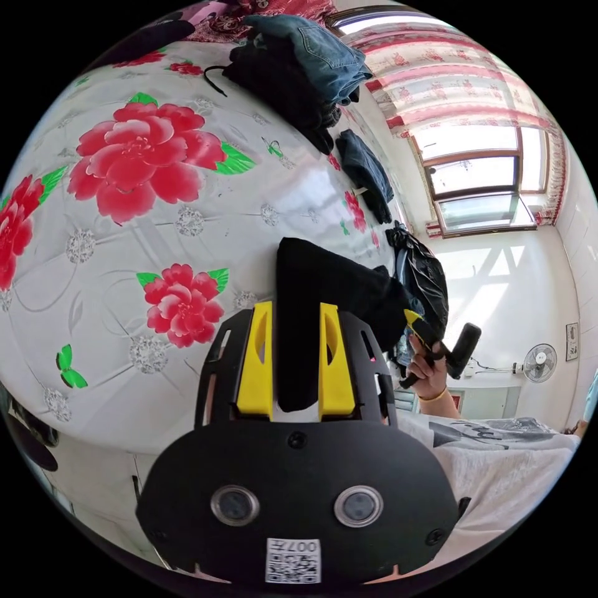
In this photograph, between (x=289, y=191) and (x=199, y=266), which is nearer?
(x=199, y=266)

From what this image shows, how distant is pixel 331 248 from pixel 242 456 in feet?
0.988

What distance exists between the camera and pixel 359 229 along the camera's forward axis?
41.1cm

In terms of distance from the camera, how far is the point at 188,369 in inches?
4.70

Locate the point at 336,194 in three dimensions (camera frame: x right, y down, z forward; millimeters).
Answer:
(75, -236, 331)

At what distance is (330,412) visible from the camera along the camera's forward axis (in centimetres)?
6.1

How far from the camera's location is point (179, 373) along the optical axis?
0.113 metres

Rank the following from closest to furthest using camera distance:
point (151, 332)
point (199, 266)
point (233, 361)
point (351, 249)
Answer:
point (233, 361)
point (151, 332)
point (199, 266)
point (351, 249)

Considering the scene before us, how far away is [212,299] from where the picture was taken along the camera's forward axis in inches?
5.50

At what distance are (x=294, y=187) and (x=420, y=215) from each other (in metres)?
2.288

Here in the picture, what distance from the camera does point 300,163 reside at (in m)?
0.244

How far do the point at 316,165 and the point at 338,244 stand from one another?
0.558ft

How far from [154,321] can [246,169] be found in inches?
7.36

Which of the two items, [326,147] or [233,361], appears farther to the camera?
[326,147]

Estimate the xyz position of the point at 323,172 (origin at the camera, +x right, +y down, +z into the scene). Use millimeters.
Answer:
(46, -270, 301)

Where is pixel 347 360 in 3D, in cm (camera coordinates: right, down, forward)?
(2.2, 2.7, 8.0)

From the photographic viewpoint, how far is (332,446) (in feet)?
0.144

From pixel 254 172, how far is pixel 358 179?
0.397 m

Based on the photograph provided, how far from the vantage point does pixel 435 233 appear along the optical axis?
1.704 m

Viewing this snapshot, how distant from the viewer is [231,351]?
81mm

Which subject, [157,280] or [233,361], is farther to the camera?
[157,280]

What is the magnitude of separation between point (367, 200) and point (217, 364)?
619 mm

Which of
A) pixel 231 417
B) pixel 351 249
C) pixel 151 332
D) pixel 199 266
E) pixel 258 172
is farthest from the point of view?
pixel 351 249
